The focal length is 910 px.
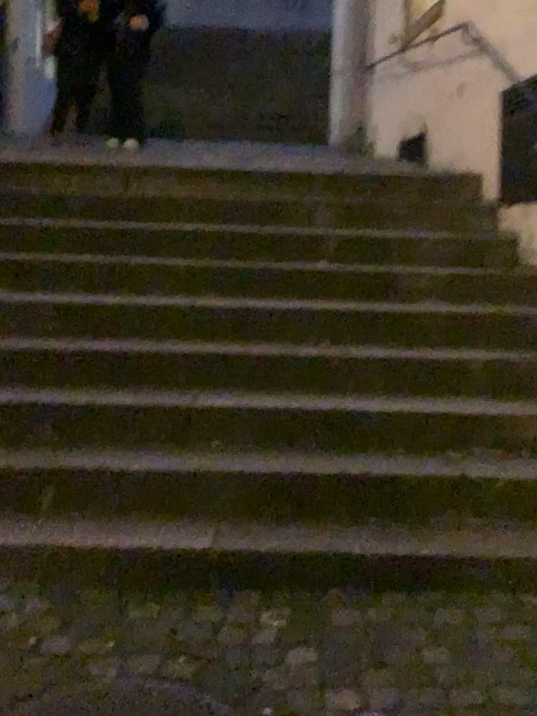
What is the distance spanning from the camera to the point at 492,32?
4.81 m

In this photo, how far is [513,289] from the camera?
434 centimetres

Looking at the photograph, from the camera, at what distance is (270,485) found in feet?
10.9

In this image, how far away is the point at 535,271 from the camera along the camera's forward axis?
4.26m

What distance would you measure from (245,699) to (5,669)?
62 centimetres

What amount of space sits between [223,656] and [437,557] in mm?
820

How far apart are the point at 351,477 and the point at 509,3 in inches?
109

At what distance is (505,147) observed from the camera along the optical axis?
15.1ft

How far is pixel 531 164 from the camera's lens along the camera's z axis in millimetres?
4273

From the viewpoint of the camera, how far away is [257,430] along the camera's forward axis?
3.57 m

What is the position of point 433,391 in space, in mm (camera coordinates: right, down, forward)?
(669, 135, 3728)

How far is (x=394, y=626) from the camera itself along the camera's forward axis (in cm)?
266

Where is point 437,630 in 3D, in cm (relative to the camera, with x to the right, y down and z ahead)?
(47, 76, 263)

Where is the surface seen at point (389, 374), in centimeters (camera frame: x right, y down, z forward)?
(50, 7, 376)

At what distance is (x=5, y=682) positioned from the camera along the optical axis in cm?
237
